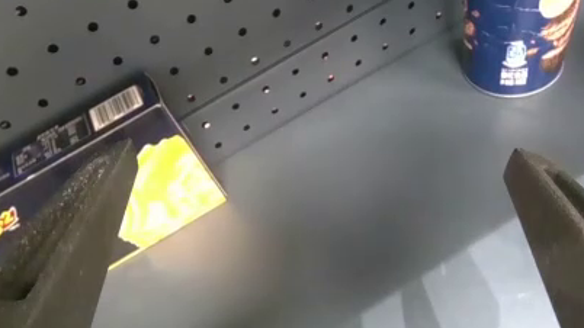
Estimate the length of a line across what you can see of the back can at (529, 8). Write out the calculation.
Actual size ≈ 6.5 cm
Edge pixels: (463, 4), (576, 11)
Size in pixels = √((576 - 463)² + (11 - 4)²) = 113 px
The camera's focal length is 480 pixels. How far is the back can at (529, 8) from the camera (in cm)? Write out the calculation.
Distance = focal length × actual size / size in pixels = 480 × 6.5 / 113 = 27.6 cm
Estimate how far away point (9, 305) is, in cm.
7.4
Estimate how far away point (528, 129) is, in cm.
31.8
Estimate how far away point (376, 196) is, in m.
0.318
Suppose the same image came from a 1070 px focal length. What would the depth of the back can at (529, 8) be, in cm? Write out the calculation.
Distance = focal length × actual size / size in pixels = 1070 × 6.5 / 113 = 61.5 cm
